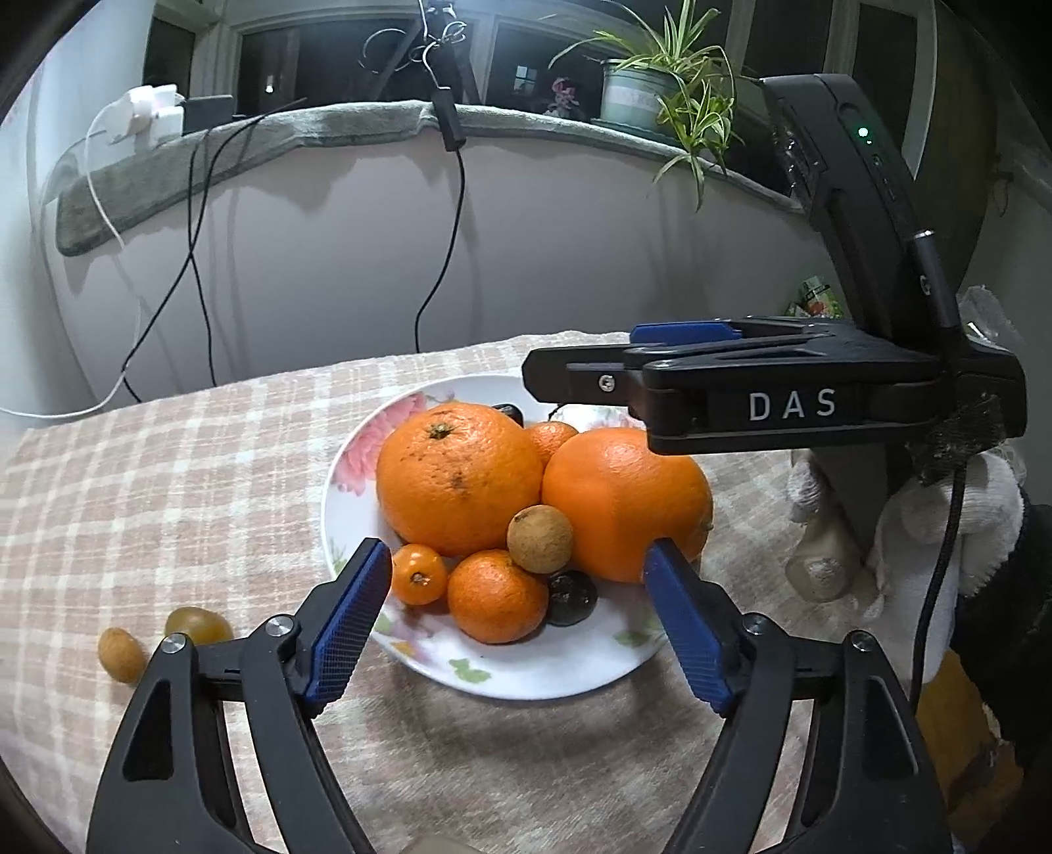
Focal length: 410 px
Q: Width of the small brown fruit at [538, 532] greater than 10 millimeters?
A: Yes.
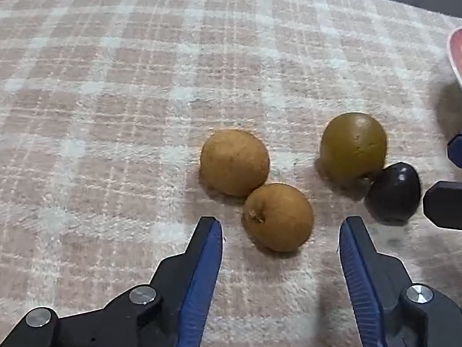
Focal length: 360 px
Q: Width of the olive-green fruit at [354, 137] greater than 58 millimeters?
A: No.
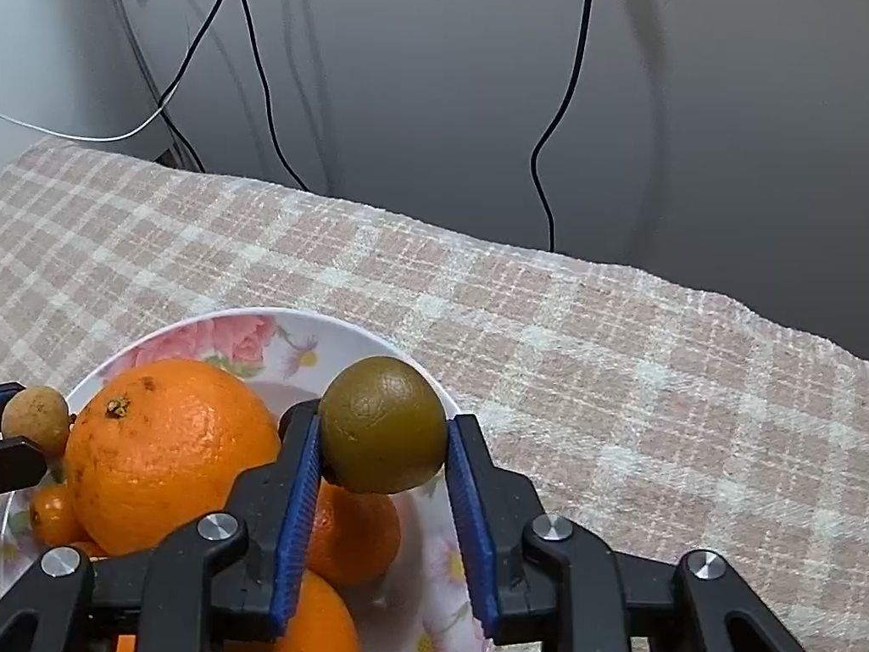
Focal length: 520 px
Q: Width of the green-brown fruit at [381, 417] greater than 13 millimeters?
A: Yes.
